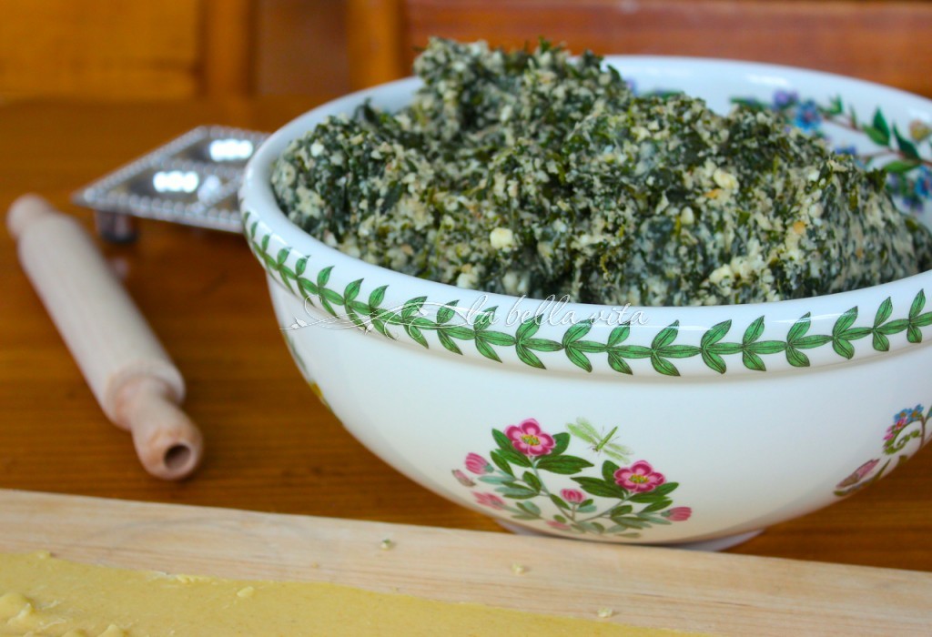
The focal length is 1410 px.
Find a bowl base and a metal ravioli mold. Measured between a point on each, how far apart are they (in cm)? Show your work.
Bowl base: at (685, 546), depth ≈ 53.3 cm
Metal ravioli mold: at (176, 184), depth ≈ 76.8 cm
Gap across the image ≈ 28.8 cm
Depth gap = 76.8 − 53.3 = 23.5 cm
Distance = √(gap across the image² + depth gap²) = √(28.8² + 23.5²) = 37.2 cm
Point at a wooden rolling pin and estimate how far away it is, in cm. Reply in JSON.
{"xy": [107, 337], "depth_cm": 60.8}
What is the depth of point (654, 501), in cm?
47.5
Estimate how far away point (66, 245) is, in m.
0.68
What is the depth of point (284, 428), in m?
0.60
